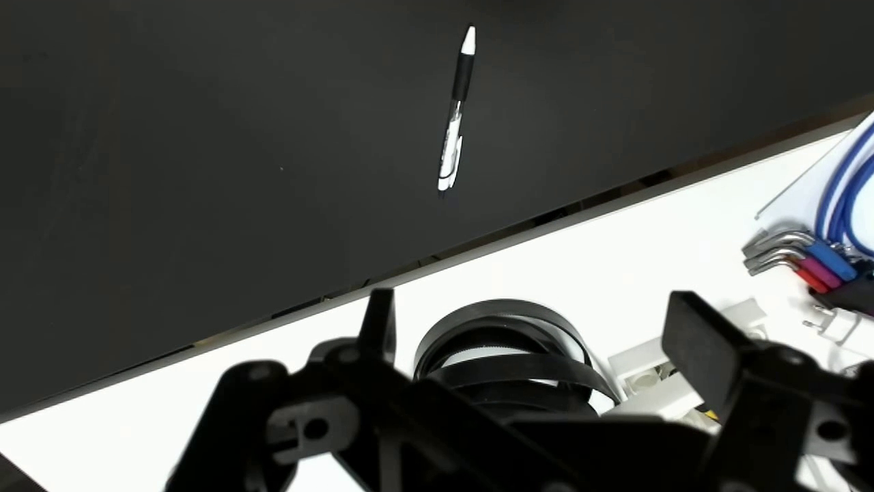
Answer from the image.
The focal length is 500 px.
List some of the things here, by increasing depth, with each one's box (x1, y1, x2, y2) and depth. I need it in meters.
- black and white pen: [438, 25, 476, 197]; 0.429 m
- blue cable: [815, 124, 874, 256]; 0.473 m
- black rubber belt: [414, 299, 591, 378]; 0.523 m

